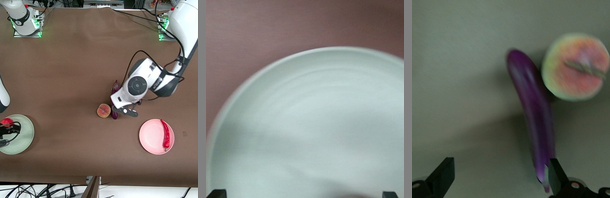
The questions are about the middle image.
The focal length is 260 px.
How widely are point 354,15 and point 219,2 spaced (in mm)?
125

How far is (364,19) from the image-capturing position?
0.758 feet

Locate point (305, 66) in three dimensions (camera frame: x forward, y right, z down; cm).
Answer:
(22.9, 0.0, -2.8)

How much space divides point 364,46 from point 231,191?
0.175 metres

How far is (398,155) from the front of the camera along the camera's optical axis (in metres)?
0.227

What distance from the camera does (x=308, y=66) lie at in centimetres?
23.0

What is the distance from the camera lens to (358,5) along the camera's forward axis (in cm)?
23.2

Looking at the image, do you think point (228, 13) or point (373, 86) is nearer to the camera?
point (373, 86)

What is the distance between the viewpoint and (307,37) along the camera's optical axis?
238 mm

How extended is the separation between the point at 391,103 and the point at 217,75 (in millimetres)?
159

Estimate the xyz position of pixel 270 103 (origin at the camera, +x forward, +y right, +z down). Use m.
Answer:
(0.235, -0.030, 0.004)

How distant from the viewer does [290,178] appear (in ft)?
0.791

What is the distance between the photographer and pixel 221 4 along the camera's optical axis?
248 mm

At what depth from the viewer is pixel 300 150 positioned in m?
0.239

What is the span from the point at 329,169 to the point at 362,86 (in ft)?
0.265

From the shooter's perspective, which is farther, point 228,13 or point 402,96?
point 228,13

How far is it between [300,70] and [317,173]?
0.309ft

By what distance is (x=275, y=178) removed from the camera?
242 millimetres

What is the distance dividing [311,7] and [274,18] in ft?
0.114

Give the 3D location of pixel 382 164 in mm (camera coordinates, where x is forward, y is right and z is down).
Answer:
(230, 69, 59)

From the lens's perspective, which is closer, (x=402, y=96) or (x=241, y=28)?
(x=402, y=96)
